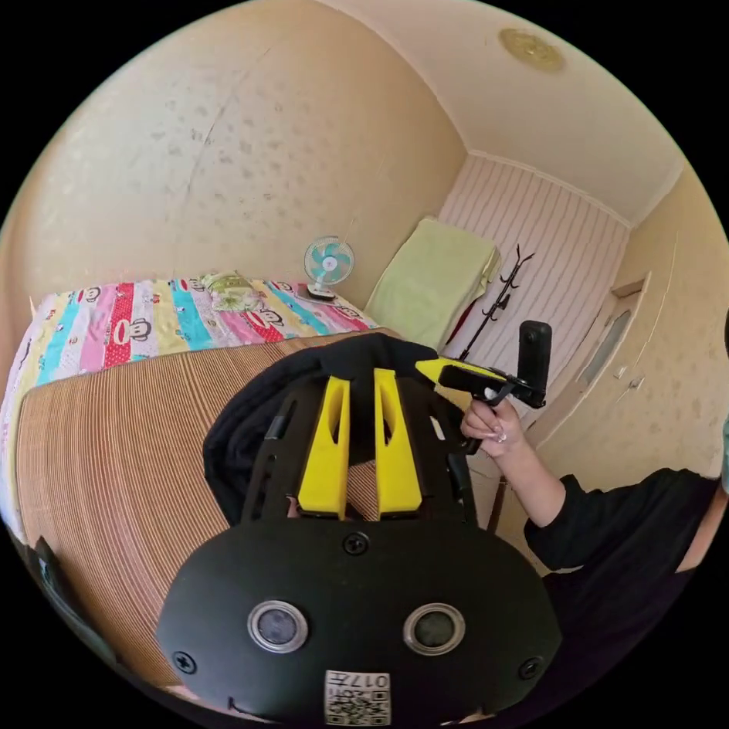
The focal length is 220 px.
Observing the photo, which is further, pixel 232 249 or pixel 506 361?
pixel 506 361

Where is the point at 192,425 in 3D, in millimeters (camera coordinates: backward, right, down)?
(-471, -470, 161)

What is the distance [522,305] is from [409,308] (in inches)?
53.82

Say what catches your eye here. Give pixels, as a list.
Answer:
- black pants (248, 428)
- bamboo mat (108, 475)

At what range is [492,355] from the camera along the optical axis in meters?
2.503

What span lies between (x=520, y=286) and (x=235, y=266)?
9.373ft

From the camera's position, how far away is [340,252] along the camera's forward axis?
156.8 centimetres

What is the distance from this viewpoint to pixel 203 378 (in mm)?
618

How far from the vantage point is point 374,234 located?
81.10 inches

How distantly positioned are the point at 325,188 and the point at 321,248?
55.0 cm

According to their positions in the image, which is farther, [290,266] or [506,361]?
[506,361]

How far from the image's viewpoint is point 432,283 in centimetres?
229.0

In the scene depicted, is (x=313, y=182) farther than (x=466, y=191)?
No

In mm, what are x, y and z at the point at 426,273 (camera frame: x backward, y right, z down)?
(-2309, 701, -1033)

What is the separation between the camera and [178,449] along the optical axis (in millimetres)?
400

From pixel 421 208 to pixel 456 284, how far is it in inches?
41.05

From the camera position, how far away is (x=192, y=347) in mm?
706

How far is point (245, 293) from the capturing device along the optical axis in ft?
3.937
